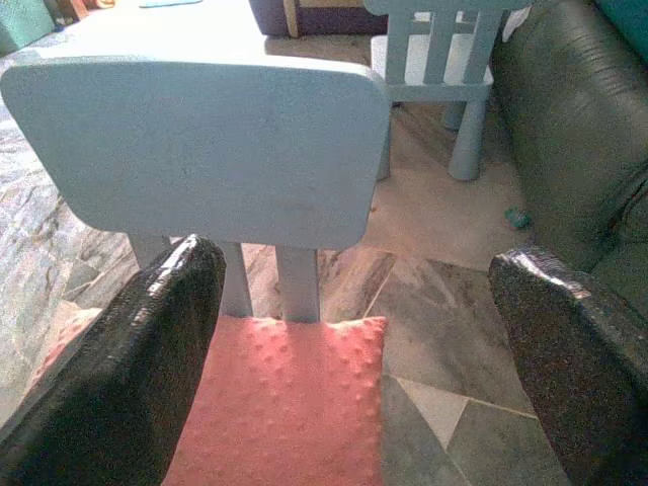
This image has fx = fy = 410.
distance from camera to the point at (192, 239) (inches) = 3.5
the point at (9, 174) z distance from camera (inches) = 48.1
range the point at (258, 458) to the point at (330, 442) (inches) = 2.6
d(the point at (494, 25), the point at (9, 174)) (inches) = 54.2
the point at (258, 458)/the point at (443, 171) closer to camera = point at (258, 458)
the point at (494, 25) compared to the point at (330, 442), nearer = point at (330, 442)
